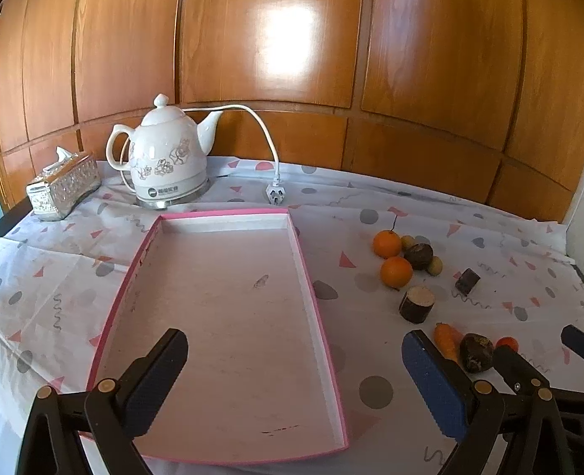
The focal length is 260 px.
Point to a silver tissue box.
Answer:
[63, 186]

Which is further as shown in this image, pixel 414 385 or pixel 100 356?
pixel 414 385

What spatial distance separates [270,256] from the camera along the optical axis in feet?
1.023

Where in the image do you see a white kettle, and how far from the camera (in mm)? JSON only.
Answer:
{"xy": [167, 163], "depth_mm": 377}

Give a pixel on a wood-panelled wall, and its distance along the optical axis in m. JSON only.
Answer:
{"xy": [296, 46], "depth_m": 0.401}

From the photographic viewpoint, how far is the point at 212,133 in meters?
0.424

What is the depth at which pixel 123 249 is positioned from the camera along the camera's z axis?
31.0cm

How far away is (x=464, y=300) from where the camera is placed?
28.1 centimetres

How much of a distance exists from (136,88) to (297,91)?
39.3 cm

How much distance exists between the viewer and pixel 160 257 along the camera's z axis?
294 millimetres

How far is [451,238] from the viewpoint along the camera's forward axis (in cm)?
39.6

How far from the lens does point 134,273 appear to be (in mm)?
241

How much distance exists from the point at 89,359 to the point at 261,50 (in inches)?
22.00

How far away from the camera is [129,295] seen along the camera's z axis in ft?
0.735

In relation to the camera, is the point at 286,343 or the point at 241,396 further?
the point at 286,343

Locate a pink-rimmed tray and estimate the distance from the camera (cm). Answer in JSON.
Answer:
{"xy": [296, 247], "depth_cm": 29.0}

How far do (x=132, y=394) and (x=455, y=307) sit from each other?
334 mm

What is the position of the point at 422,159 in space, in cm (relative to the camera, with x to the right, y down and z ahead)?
(28.6, -17.5, 49.6)

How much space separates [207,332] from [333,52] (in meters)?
0.508

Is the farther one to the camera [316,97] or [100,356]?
[316,97]

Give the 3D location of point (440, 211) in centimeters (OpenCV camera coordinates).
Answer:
(31.4, -6.0, 47.9)
